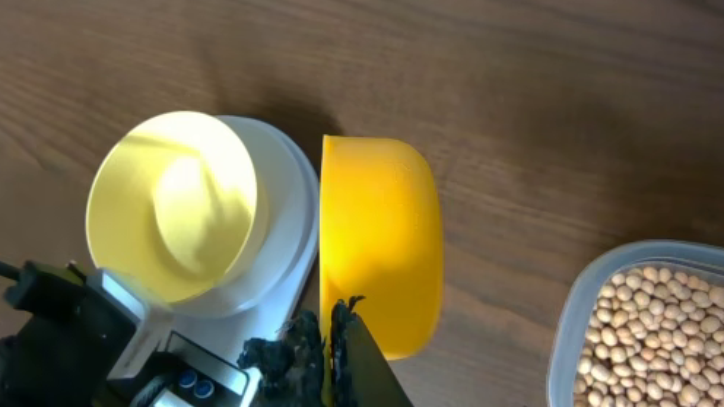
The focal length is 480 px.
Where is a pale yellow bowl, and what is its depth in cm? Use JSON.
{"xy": [175, 204], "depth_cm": 33.2}
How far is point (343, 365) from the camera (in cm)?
7.2
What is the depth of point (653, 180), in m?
0.289
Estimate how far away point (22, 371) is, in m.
0.228
